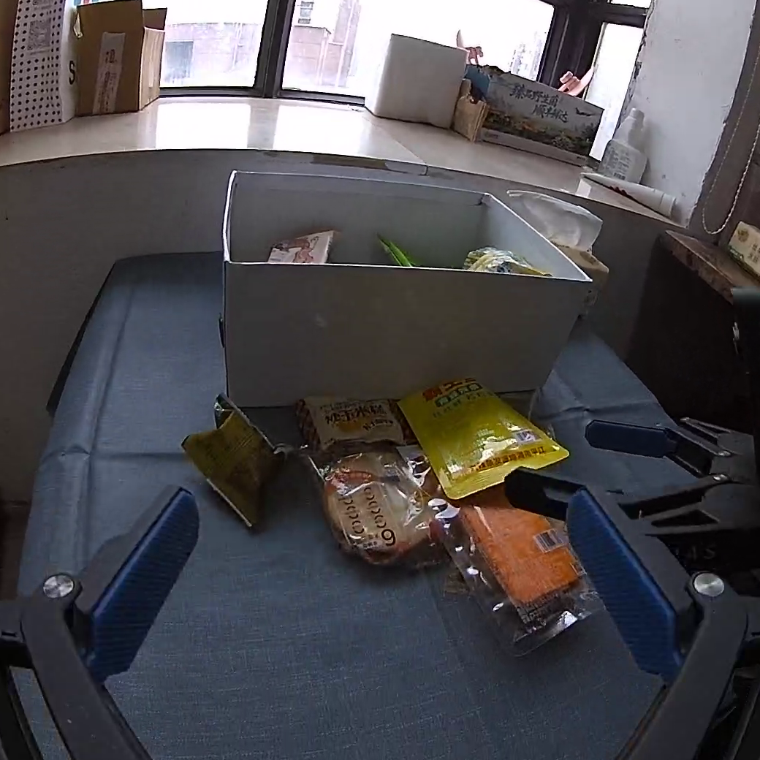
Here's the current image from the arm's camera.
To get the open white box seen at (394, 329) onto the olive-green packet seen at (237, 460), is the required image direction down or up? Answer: Down
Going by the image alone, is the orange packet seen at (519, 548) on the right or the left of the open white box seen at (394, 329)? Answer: Right
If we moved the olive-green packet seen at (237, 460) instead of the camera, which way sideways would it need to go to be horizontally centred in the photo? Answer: Right
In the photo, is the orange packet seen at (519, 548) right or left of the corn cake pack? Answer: Right
